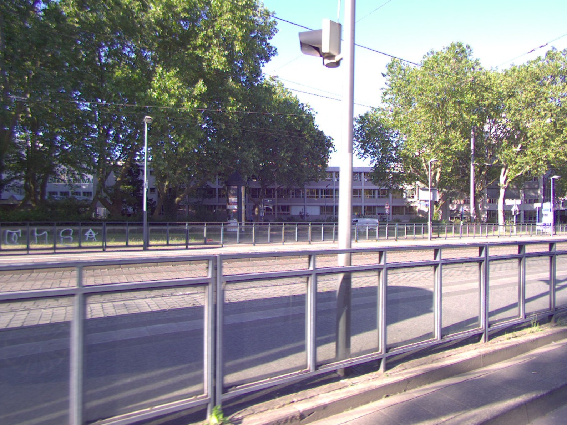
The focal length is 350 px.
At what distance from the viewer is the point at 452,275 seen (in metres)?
6.91

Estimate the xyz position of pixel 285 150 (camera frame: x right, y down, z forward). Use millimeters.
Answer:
(155, -5484, 32220)

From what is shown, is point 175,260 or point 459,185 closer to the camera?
point 175,260

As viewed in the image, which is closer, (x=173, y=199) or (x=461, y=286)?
(x=461, y=286)

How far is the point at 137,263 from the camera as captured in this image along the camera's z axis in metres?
10.1

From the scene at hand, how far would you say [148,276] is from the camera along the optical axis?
8.49 metres

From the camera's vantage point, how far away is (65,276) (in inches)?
323

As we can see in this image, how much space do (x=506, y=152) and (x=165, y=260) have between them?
41.8 m

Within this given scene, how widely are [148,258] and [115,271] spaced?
115cm

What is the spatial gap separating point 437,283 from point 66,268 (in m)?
8.93

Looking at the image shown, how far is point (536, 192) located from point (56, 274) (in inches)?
3095

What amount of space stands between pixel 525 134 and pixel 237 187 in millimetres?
37377

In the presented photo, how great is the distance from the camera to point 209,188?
228ft

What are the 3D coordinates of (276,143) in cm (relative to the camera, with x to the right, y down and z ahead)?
(-59, -546, 2918)

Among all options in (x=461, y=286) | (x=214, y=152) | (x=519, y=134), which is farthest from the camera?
(x=519, y=134)

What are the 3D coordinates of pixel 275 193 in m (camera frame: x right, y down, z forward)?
(-1.45, -3.52, 66.12)

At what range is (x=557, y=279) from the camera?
666cm

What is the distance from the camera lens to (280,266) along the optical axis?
10.4m

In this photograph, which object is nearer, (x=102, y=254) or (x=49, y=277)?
(x=49, y=277)

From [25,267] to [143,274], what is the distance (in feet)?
9.72

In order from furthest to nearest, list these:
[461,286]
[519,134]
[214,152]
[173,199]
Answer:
[519,134] > [173,199] > [214,152] > [461,286]

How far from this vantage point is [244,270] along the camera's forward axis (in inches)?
368

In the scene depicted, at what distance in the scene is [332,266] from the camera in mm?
10296
